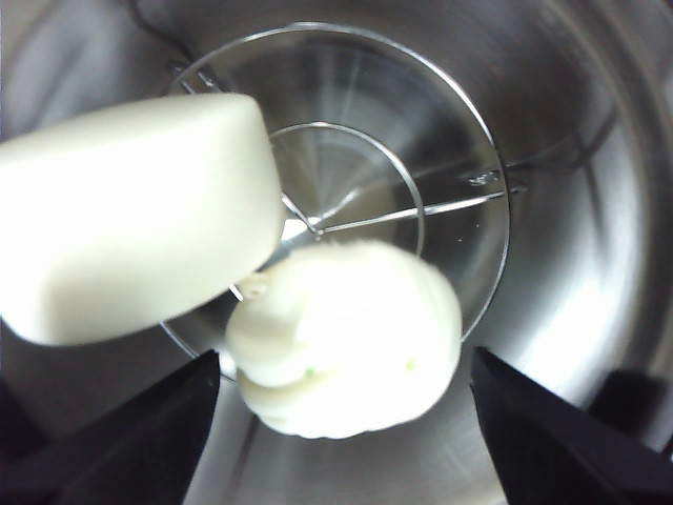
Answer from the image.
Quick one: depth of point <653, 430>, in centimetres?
10.8
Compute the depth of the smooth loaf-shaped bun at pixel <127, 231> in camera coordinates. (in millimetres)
87
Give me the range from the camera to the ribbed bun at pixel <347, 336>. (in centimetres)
11.3
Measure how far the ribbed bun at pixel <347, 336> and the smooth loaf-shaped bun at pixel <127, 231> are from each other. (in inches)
2.1
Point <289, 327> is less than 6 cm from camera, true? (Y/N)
N
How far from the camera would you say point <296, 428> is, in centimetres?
11.4
